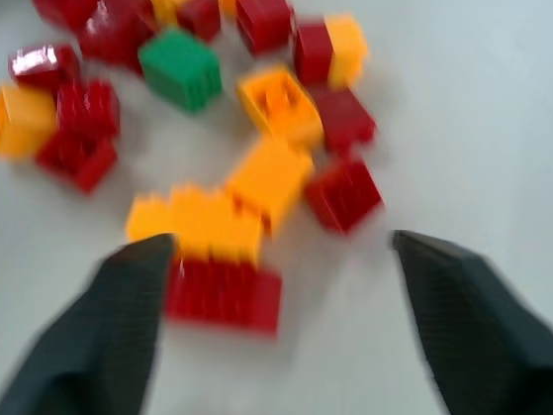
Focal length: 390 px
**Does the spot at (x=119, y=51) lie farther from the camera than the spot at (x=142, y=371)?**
yes

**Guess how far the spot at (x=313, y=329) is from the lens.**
about 0.189 metres

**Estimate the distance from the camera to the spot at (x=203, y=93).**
about 0.234 metres

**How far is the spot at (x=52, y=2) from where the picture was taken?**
about 0.241 metres

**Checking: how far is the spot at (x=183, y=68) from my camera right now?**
about 0.220 metres

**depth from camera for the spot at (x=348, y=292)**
about 0.198 metres

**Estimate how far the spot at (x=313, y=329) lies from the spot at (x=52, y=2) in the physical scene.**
about 0.252 metres

